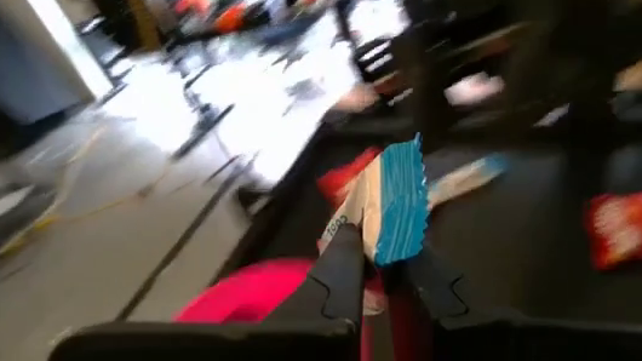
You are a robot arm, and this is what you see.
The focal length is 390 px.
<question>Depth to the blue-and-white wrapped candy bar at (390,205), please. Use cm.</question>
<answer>9 cm.</answer>
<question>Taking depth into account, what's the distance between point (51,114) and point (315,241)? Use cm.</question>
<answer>472 cm.</answer>
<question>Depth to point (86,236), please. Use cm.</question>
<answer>236 cm.</answer>
